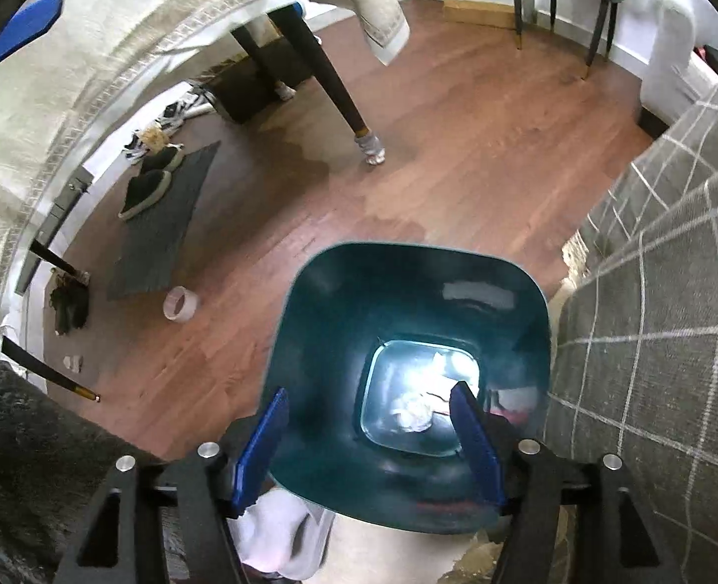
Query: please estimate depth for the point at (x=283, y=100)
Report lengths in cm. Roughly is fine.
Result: About 91 cm.
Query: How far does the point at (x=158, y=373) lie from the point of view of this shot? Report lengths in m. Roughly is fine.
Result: Maybe 0.62 m.
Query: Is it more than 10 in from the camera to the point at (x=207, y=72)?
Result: yes
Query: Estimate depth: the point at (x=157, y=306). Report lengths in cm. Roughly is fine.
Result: Approximately 69 cm.
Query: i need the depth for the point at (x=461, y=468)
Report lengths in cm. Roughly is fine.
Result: Around 37 cm.
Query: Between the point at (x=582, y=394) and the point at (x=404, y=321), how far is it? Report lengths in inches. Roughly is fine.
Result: Roughly 14 in.
